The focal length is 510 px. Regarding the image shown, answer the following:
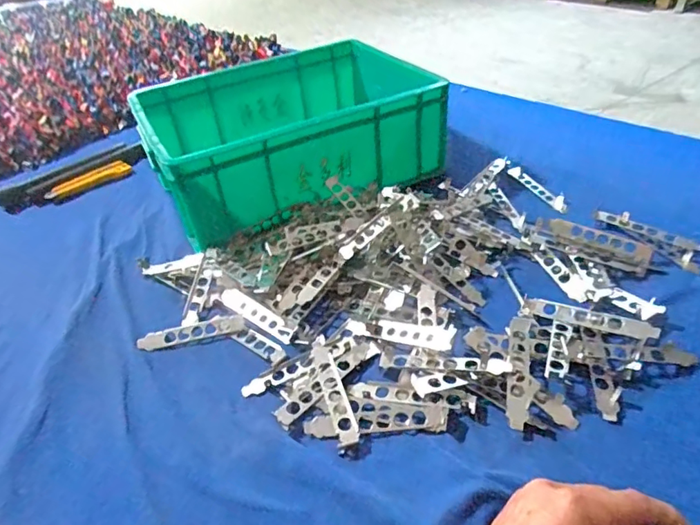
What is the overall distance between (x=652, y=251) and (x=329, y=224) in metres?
0.378

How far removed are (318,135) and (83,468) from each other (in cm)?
45.7

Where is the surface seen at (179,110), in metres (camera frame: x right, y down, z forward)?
(-0.285, -0.254, 0.854)

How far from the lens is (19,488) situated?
44.9cm

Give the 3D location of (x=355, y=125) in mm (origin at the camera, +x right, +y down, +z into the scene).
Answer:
(7, -185, 690)

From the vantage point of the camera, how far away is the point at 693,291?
1.782ft

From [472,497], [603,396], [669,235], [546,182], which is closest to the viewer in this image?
[472,497]

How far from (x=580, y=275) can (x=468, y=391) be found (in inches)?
7.94

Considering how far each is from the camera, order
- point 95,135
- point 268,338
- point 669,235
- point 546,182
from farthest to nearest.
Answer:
point 95,135 > point 546,182 > point 669,235 > point 268,338

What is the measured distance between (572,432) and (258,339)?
12.38 inches

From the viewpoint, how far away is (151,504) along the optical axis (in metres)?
0.424

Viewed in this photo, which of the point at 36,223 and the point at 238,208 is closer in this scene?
the point at 238,208

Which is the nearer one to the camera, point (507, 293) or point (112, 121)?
point (507, 293)

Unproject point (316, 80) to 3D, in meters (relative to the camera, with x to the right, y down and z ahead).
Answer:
(-0.061, -0.335, 0.941)

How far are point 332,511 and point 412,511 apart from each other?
0.203 ft

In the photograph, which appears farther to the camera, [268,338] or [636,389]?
[268,338]

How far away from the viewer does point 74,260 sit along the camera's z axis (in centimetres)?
72.5

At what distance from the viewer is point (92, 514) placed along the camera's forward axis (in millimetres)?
419

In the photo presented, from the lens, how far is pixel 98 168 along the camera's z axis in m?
0.936

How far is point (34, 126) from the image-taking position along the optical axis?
3.497ft

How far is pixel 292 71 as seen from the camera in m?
0.904

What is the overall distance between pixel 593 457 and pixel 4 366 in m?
0.604

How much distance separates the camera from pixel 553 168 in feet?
2.599
